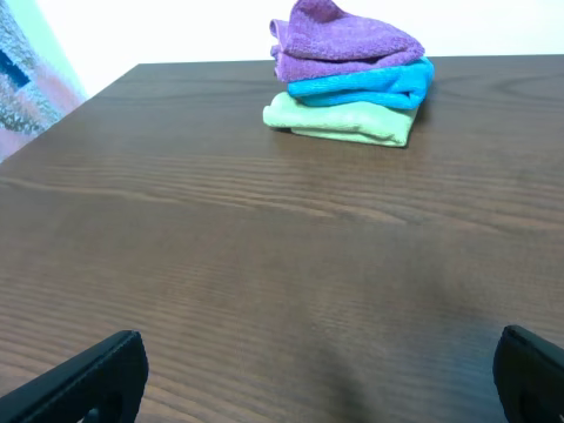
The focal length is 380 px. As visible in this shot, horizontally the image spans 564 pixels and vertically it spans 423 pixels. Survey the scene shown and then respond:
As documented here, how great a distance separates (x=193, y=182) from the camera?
0.403 m

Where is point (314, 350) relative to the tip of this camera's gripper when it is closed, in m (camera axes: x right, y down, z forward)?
(0.014, 0.056, 0.150)

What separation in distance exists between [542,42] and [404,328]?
49.4 centimetres

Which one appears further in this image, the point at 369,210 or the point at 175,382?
the point at 369,210

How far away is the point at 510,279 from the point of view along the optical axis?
0.253 meters

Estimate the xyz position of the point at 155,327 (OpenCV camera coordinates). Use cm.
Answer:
(-9.0, 8.3, 28.1)

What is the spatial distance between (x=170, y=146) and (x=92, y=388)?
1.359 feet

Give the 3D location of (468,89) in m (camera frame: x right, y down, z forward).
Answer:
(0.228, -0.149, 0.448)

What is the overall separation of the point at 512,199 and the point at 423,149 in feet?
0.331

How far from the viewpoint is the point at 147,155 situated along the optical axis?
0.460m

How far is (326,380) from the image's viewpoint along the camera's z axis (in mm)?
229

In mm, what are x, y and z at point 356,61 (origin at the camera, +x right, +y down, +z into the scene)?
(76, -152, 383)

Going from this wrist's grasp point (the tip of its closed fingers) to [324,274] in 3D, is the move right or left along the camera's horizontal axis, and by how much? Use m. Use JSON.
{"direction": "right", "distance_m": 0.026}

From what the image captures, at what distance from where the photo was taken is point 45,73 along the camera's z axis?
782 millimetres

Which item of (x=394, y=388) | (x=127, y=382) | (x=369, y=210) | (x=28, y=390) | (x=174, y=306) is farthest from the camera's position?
(x=369, y=210)

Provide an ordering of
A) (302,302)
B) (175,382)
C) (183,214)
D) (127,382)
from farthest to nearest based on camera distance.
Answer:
(183,214), (302,302), (175,382), (127,382)

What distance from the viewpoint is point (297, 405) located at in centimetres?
22.2

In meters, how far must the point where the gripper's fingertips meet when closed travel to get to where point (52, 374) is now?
0.054

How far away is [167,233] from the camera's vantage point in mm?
353

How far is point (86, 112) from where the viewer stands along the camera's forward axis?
0.587 m

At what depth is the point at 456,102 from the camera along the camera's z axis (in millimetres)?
430

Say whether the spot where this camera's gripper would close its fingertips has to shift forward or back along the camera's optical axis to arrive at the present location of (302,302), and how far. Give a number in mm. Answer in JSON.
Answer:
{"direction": "forward", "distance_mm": 177}

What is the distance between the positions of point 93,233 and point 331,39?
0.304m

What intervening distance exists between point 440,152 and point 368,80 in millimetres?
101

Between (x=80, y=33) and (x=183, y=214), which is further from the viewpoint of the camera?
(x=80, y=33)

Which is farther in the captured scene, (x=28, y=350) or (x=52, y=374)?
(x=28, y=350)

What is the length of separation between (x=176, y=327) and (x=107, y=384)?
0.663ft
